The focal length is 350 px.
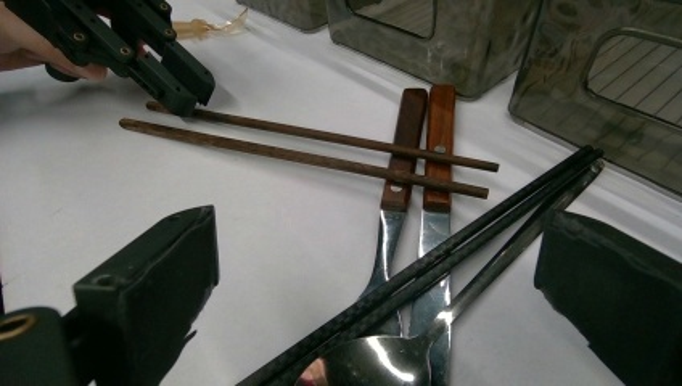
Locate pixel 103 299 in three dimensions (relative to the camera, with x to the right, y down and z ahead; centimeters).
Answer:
(-3.7, 1.7, 5.5)

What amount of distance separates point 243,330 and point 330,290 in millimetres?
39

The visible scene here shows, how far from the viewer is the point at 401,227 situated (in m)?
0.163

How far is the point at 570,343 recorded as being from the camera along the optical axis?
0.123 meters

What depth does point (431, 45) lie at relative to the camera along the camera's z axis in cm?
22.0

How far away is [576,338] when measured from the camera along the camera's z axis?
0.408 feet

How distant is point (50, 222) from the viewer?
0.654 feet

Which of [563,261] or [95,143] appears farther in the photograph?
[95,143]

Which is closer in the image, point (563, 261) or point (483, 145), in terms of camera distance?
point (563, 261)

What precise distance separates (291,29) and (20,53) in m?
0.206

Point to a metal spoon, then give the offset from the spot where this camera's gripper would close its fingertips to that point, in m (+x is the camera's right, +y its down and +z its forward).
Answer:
[386, 359], offset (0.006, 0.048, 0.002)

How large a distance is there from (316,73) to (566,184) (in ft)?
0.618

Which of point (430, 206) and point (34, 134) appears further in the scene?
point (34, 134)

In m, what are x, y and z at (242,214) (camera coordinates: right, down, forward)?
(-0.052, 0.011, 0.184)

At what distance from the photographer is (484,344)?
0.127 metres

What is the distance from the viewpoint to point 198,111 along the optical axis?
0.246 m

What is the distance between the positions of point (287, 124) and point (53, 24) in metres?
0.142

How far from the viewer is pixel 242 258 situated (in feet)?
0.544
